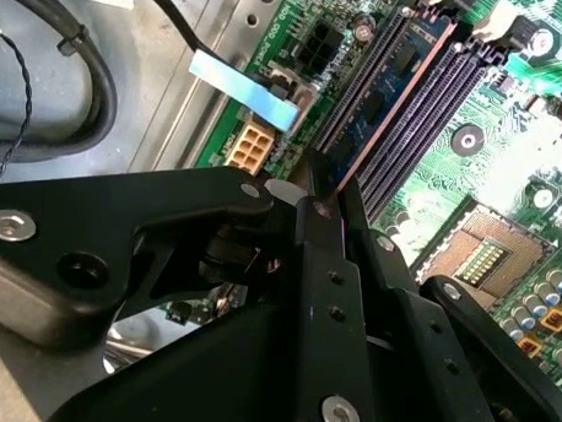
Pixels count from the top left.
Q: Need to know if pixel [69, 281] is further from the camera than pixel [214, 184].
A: no
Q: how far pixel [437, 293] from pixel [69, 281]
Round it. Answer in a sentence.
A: Taking depth into account, pixel [437, 293] and pixel [69, 281] are 3 inches apart.
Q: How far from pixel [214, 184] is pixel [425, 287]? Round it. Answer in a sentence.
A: Taking depth into account, pixel [425, 287] and pixel [214, 184] are 2 inches apart.
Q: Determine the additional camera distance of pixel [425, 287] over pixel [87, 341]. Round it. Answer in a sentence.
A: The range offset of pixel [425, 287] beyond pixel [87, 341] is 2 inches.
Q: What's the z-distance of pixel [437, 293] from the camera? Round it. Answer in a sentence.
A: Looking through the camera, pixel [437, 293] is about 4 inches away.
